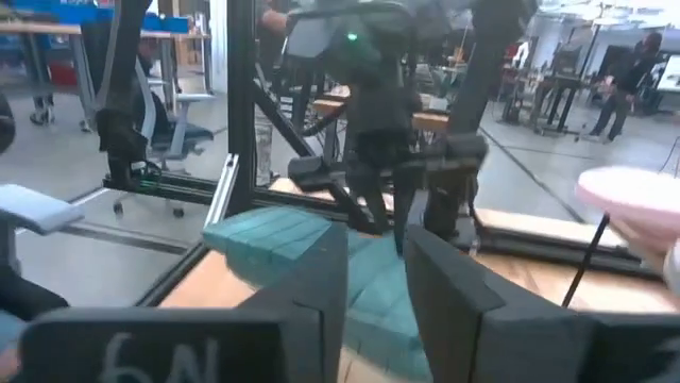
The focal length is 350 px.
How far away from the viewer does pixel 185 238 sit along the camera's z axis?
1980mm

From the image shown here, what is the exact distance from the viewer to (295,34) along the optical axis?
313 millimetres

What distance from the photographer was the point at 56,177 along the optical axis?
100.00 inches

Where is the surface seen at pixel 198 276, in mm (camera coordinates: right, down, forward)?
(-189, 113, 458)

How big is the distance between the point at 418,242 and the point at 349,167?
0.774 ft

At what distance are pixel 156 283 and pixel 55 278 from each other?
1617 mm

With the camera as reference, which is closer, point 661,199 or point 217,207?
point 661,199

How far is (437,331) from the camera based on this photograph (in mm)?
78

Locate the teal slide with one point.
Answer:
[286,250]

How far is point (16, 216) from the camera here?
1.945 ft

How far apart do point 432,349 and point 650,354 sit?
5.2 centimetres

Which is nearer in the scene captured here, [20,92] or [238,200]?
[238,200]

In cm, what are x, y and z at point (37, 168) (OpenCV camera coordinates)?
(-234.0, -17.5, 263.7)

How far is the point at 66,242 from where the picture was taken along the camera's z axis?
72.68 inches

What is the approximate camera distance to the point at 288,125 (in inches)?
22.60

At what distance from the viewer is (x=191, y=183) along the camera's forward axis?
26.79 inches

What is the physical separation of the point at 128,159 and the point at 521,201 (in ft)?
9.692

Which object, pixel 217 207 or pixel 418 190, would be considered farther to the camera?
pixel 217 207
